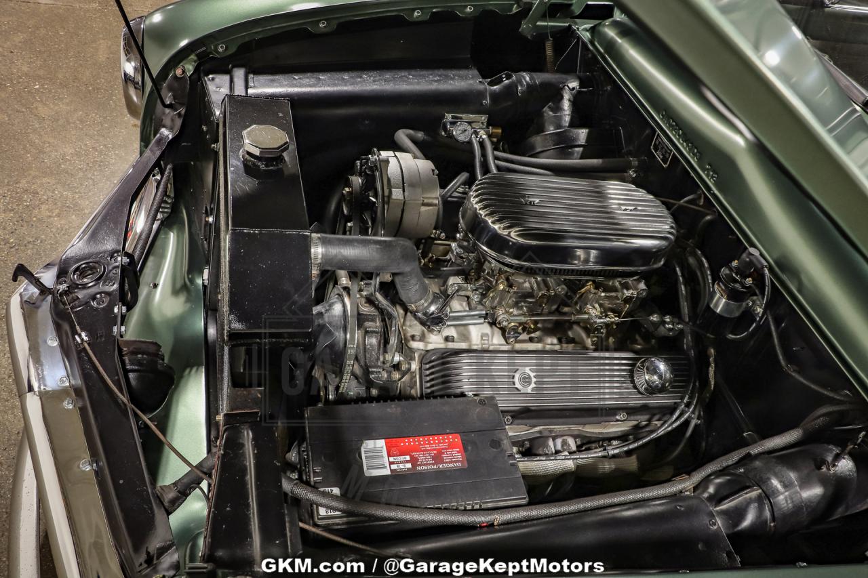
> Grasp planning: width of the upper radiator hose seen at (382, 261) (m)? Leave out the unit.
0.06
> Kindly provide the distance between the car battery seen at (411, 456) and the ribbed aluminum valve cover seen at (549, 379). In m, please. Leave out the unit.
0.31
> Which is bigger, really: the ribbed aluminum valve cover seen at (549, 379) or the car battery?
ribbed aluminum valve cover
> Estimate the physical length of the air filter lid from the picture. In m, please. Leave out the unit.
0.36
